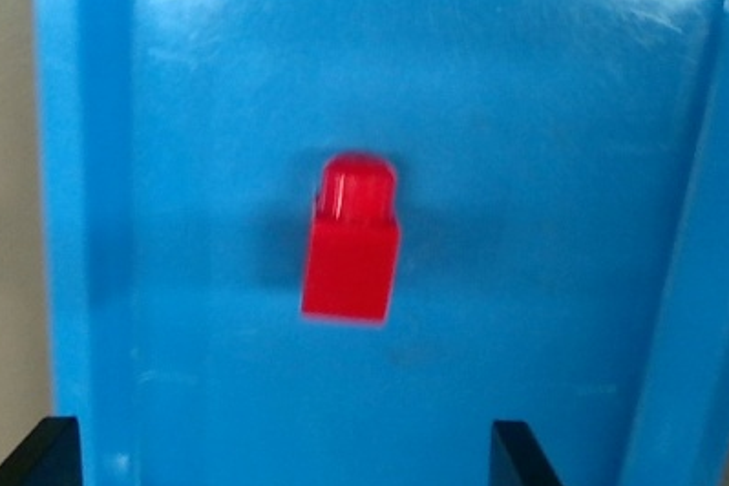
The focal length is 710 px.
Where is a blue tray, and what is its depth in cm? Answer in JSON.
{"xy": [565, 0], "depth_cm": 25.3}
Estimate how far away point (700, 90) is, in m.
0.26
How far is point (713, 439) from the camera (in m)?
0.28
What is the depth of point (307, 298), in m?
0.25
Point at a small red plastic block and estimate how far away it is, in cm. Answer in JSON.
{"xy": [353, 243], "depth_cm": 24.6}
